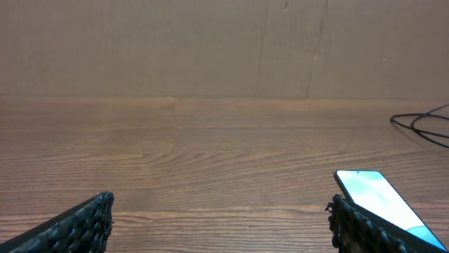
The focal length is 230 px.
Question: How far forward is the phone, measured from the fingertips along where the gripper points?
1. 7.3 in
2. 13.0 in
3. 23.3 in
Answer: 1

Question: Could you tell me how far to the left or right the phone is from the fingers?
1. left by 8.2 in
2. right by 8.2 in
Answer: 2

